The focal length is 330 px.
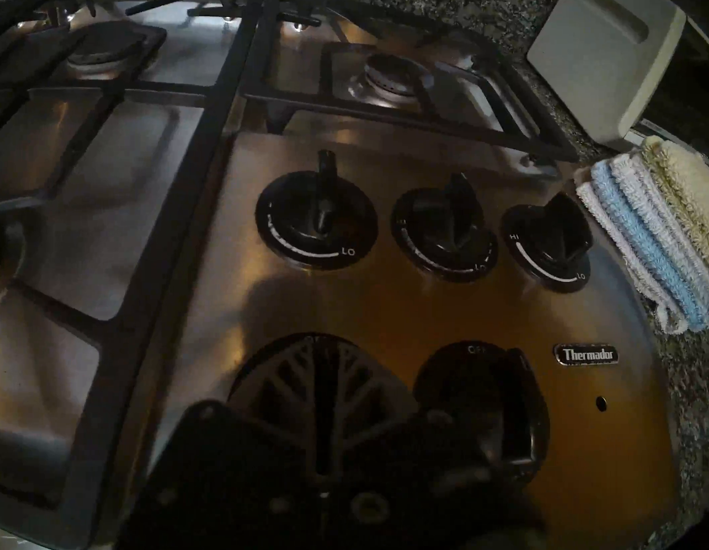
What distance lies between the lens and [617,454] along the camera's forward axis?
0.489 ft

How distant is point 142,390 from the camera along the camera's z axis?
0.10 m

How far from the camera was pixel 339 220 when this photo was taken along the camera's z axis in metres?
0.17

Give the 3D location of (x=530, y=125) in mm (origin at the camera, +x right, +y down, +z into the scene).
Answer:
(169, -139, 294)

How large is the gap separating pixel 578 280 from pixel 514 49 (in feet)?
1.39

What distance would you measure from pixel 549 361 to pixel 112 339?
0.20m

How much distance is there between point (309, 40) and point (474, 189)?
219 millimetres

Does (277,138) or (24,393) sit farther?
(277,138)

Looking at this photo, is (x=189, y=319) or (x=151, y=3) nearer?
(x=189, y=319)

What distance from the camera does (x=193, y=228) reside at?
0.16 meters

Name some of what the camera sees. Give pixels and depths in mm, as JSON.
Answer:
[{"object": "stove", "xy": [408, 302], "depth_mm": 165}]

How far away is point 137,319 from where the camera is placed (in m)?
0.11

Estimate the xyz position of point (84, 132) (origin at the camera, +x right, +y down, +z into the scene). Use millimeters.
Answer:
(-147, -78, 147)

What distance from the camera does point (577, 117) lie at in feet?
1.18

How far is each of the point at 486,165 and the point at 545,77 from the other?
296 millimetres

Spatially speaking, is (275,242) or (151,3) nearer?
(275,242)

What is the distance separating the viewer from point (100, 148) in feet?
0.62

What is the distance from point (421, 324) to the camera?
0.527 ft
